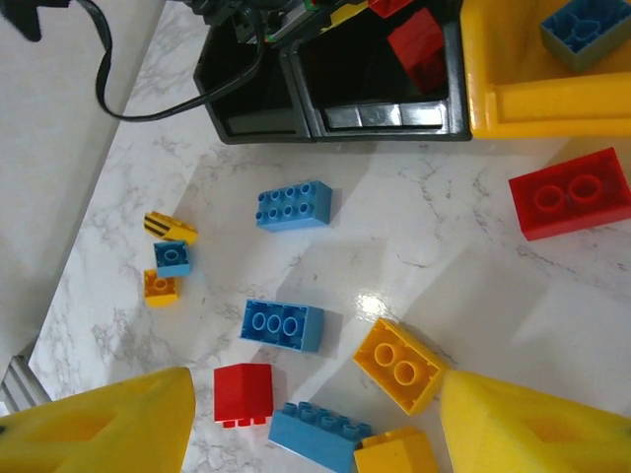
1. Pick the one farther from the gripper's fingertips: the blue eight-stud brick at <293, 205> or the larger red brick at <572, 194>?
blue eight-stud brick
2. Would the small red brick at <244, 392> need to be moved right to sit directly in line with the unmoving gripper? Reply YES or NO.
YES
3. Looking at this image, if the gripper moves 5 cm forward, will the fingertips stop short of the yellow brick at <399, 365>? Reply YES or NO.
YES
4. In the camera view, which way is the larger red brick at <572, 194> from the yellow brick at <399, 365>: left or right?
right
